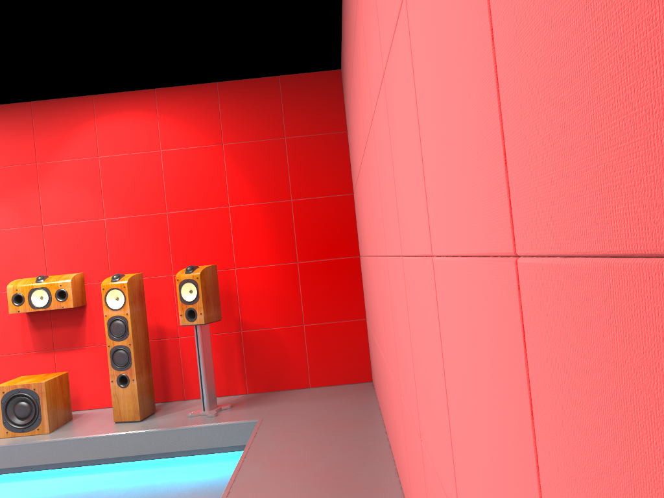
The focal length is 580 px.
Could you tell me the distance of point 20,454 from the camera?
3.78 m

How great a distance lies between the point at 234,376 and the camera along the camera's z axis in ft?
15.0

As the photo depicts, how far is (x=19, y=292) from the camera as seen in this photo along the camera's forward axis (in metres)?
4.36

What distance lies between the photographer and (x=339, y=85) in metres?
4.58

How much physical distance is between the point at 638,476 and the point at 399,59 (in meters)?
1.04

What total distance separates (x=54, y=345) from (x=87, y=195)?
1.22 meters

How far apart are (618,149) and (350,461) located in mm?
2746

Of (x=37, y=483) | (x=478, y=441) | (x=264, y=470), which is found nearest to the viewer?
(x=478, y=441)

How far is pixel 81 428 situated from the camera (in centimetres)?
401

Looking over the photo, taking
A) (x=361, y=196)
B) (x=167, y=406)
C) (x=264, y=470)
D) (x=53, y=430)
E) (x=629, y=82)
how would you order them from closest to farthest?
(x=629, y=82)
(x=264, y=470)
(x=361, y=196)
(x=53, y=430)
(x=167, y=406)

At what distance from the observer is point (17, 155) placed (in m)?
4.60

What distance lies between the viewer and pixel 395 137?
1.46 m

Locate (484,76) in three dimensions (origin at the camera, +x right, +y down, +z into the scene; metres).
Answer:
(0.16, -0.18, 0.61)

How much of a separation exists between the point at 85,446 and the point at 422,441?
301 cm

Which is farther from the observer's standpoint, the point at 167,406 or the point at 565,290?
the point at 167,406

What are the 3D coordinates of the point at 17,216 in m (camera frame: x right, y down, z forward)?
(-2.52, -0.26, 4.60)

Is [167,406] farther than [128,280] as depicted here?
Yes

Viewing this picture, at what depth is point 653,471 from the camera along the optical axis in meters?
0.34

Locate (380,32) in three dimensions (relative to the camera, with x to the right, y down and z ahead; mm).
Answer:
(130, -585, 1551)

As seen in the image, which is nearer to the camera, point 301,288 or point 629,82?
point 629,82

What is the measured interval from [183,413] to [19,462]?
107 cm

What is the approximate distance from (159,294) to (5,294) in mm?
1232

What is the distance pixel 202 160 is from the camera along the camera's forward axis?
15.0ft
